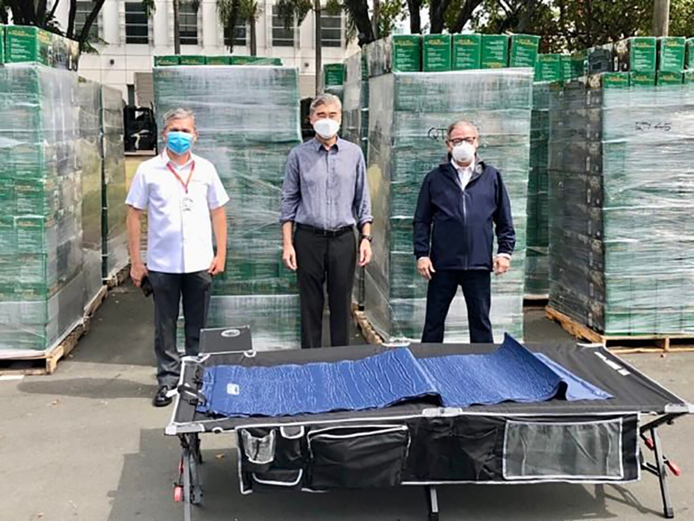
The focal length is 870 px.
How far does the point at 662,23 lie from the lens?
1048 centimetres

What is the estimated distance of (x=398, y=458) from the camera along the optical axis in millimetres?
3775

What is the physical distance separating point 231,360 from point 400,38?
9.06 feet

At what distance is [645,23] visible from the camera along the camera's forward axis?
70.2ft

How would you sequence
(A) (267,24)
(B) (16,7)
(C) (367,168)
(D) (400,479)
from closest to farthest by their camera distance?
(D) (400,479)
(C) (367,168)
(B) (16,7)
(A) (267,24)

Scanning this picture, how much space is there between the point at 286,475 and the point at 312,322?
2.09 metres

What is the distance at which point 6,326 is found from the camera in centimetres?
638

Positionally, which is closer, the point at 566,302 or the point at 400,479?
the point at 400,479

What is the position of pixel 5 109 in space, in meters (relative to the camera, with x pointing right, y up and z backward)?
(-2.41, 1.06, -6.11)

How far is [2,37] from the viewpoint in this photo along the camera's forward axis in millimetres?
6055

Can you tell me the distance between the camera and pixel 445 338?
21.5 feet

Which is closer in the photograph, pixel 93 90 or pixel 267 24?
pixel 93 90

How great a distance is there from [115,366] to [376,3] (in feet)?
54.8

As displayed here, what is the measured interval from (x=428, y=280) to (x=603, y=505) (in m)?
2.31

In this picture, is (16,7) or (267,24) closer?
(16,7)

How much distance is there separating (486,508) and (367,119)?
4.20 metres

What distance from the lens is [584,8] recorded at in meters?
21.6

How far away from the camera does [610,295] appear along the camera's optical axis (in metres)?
6.94

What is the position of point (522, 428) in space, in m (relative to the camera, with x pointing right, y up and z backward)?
(0.77, -0.74, -3.83)

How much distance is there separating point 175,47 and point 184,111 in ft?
106

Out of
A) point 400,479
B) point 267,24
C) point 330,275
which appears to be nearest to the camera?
point 400,479

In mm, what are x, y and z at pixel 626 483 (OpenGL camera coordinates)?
(1317, -1049, -4086)

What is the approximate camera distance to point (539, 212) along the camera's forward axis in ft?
27.9
